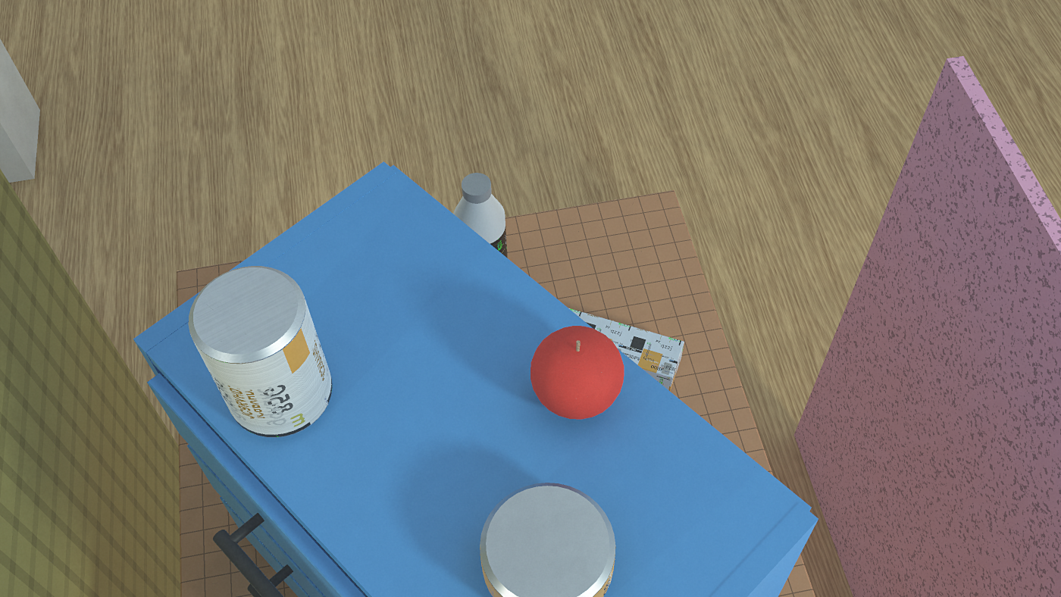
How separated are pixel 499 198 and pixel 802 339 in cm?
70.1

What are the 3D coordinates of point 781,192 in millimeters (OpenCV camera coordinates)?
(539, -227, 2323)

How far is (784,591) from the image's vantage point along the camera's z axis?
103.0 cm

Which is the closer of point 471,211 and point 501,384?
point 501,384

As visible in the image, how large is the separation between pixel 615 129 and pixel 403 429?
69.35 inches

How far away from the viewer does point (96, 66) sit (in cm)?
257.5

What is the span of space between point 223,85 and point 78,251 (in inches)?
20.89

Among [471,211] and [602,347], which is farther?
[471,211]

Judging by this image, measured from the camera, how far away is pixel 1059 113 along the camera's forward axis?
7.995ft

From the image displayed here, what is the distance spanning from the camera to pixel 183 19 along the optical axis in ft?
8.732

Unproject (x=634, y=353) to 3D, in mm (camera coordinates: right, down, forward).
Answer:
(110, 58, 1139)

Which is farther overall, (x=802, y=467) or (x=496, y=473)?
(x=802, y=467)

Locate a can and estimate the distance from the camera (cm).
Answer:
(262, 350), 66.9 cm

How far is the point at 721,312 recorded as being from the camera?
2154 mm

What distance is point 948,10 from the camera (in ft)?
8.635

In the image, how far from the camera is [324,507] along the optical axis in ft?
2.387

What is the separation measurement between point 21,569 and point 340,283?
42.8 cm

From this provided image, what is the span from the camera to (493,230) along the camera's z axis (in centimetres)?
112.9
